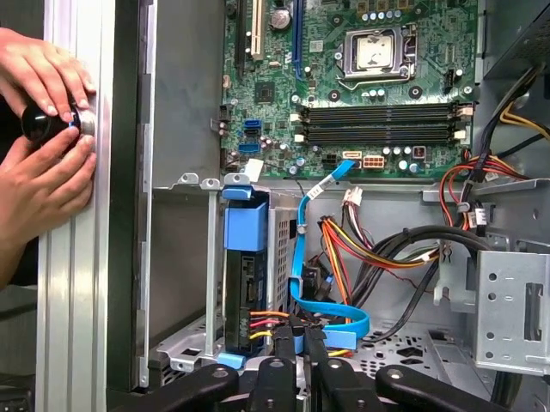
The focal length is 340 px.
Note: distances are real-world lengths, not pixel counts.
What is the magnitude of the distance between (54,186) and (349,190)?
34.5 centimetres

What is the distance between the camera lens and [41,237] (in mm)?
458

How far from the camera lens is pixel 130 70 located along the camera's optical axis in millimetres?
216

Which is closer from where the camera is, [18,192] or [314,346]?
[314,346]

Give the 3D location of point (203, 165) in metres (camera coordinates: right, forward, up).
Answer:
(-0.072, 0.343, 0.045)

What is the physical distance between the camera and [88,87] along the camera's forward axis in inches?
16.90

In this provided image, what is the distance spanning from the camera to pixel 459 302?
0.885 feet

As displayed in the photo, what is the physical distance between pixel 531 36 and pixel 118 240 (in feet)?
1.035

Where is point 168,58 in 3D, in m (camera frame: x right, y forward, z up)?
(-0.088, 0.281, 0.126)

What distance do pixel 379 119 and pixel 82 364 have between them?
470mm

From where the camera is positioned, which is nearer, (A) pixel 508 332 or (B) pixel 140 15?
(A) pixel 508 332

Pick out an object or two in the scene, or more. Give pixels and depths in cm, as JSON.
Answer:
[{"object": "disk", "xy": [245, 274], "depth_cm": 21.8}]

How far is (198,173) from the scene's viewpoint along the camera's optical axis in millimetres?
334

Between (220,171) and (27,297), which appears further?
(27,297)

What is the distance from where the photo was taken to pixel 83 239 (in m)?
0.441

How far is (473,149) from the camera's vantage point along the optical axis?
0.306 meters

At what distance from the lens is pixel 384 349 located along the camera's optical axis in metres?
0.294

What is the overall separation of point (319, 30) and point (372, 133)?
0.120 meters
